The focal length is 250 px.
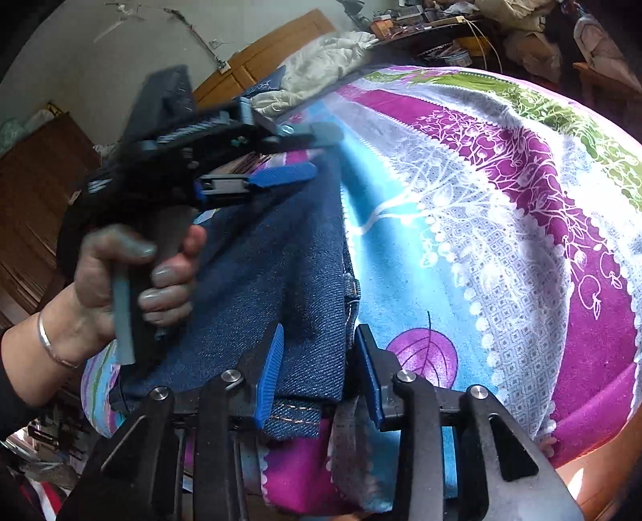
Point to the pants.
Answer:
(273, 273)

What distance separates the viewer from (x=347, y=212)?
0.22m

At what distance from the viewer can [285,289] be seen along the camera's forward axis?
0.497 ft

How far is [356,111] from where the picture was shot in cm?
41.9

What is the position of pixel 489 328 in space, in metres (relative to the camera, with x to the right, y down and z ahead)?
(0.084, 0.031, 0.098)

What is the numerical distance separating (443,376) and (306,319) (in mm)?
76

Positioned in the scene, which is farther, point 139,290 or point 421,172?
point 421,172

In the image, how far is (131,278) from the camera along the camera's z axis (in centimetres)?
12.5

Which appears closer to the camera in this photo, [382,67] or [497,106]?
[497,106]

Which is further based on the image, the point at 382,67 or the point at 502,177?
the point at 382,67

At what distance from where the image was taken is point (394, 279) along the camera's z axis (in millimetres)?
149

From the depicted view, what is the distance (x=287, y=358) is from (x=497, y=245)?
135 mm

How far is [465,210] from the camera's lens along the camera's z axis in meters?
0.15

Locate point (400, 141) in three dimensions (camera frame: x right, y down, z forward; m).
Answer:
(0.097, -0.148, 0.254)

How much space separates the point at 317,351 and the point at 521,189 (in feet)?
0.56

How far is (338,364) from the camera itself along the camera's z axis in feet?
0.36

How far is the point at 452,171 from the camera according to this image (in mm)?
176

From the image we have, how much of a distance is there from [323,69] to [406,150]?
3.964 feet
